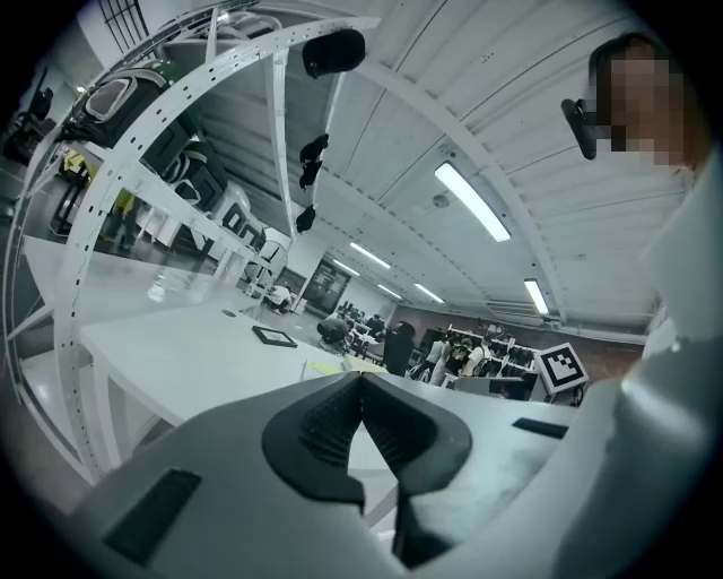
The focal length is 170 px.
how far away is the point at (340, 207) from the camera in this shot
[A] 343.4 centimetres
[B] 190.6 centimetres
A
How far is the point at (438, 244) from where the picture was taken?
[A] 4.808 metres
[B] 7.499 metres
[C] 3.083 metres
C
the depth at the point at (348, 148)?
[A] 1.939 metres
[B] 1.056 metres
A
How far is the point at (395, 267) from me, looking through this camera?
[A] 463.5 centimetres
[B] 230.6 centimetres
A
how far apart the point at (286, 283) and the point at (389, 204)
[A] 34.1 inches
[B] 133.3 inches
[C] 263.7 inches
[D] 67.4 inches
B
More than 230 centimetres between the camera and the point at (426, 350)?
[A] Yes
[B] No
A
